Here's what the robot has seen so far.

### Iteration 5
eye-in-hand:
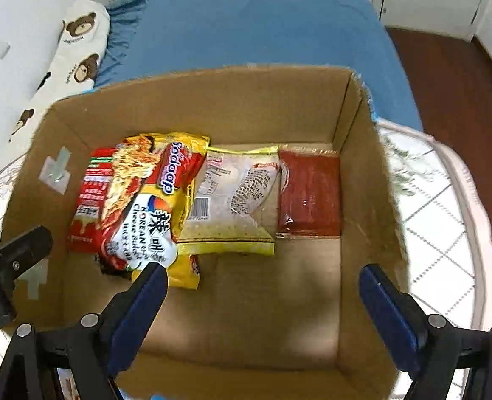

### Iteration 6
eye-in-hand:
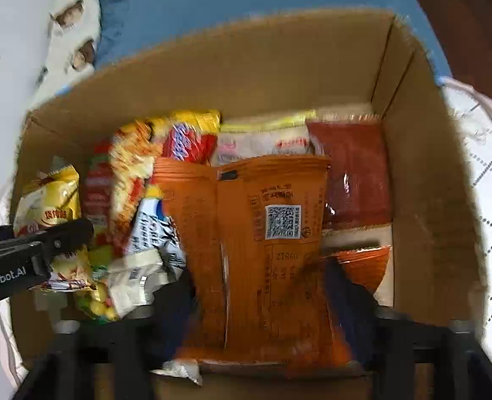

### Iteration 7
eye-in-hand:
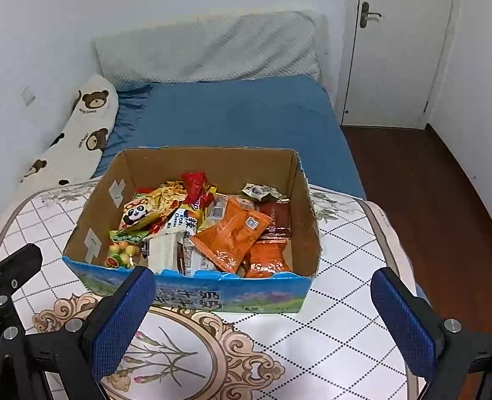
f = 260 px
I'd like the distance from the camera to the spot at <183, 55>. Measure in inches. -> 59.1 inches
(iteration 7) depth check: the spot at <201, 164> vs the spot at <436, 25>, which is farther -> The spot at <436, 25>
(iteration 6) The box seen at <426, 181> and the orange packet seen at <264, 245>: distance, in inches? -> 4.0 inches
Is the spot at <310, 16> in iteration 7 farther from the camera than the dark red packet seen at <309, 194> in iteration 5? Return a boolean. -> True
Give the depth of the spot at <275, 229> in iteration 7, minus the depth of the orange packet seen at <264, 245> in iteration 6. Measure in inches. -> 11.8 inches
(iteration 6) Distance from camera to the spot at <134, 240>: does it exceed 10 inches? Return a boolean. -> False
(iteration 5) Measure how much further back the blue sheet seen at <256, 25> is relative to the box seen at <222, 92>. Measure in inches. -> 23.9 inches
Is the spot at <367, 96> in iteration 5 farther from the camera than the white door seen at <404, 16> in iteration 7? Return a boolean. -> False
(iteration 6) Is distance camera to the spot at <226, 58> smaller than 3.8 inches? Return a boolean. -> False
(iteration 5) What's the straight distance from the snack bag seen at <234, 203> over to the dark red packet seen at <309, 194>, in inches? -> 2.8 inches
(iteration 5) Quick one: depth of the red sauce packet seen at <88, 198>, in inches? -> 11.1 inches
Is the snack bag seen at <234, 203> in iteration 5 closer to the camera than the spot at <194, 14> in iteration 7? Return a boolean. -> True
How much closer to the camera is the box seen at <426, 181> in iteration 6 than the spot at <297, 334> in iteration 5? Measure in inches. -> 3.4 inches
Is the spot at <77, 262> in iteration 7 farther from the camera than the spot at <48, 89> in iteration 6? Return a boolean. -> False
